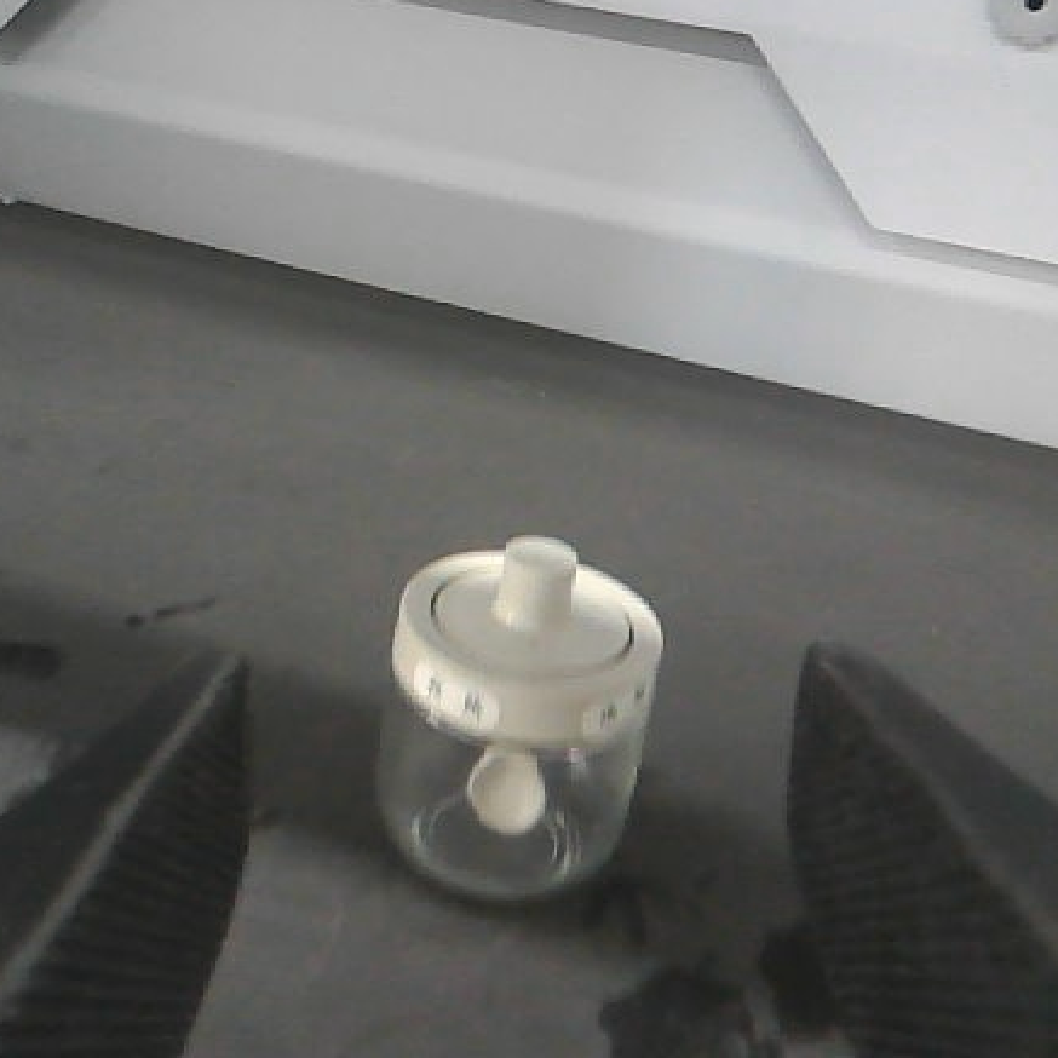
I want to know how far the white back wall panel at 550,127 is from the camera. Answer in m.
~0.882 m
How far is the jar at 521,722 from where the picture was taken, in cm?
~33.0 cm
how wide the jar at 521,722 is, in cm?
~7.7 cm
